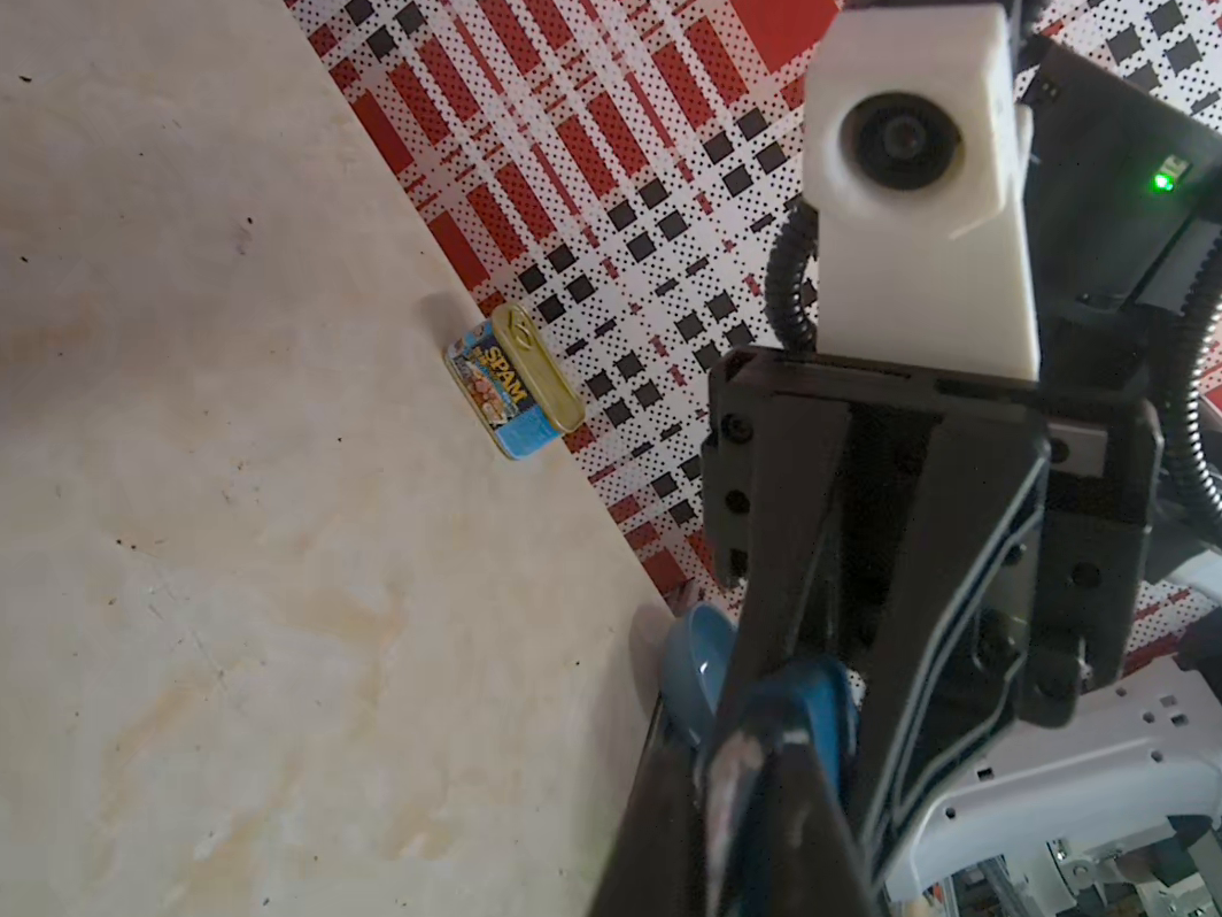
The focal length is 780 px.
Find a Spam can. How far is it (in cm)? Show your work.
Position in the image: (530, 407)
Edges: (479, 325), (549, 441)
Apparent size = √((549 - 479)² + (441 - 325)²) = 135 px
True size ≈ 9.2 cm
Distance = focal length × true size / apparent size = 780 × 9.2 / 135 = 53.2 cm
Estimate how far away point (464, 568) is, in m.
0.47
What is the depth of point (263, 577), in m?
0.35
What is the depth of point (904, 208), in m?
0.14
